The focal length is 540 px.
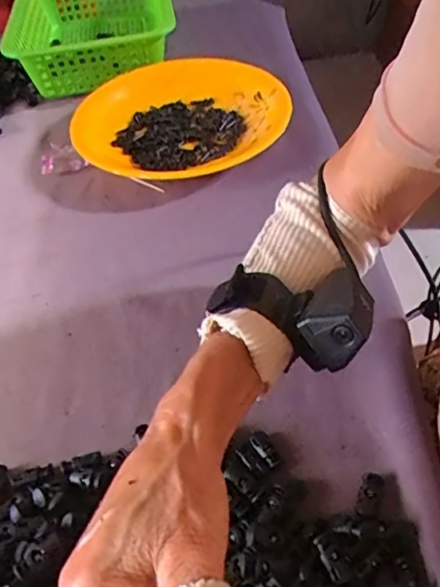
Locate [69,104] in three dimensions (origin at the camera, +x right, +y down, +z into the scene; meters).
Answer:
(-0.199, -0.250, 0.713)

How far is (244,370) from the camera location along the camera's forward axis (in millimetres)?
282

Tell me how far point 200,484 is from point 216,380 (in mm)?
55

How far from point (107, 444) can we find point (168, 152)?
1.158 feet

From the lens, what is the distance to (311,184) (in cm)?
37.7

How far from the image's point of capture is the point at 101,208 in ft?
1.864

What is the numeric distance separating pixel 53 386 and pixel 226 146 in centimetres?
34.0

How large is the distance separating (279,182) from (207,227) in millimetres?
121

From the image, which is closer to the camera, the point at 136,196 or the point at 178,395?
the point at 178,395

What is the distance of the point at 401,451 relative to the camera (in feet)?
1.176

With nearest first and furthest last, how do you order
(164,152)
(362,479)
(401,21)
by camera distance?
(362,479)
(164,152)
(401,21)

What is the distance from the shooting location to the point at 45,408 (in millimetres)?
412

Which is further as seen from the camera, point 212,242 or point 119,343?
point 212,242

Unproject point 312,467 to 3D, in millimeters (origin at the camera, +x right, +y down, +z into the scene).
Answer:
(62, 116, 361)

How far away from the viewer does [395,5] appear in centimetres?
156.3

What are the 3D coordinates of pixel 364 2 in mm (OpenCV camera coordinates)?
(495, -995, 1835)

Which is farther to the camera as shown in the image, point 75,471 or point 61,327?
point 61,327

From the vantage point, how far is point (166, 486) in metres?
0.218

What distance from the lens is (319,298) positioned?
30.2cm

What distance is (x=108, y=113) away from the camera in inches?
25.29

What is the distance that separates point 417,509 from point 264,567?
101mm

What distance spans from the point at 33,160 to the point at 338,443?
48.4 cm

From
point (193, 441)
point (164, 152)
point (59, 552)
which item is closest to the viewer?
point (193, 441)
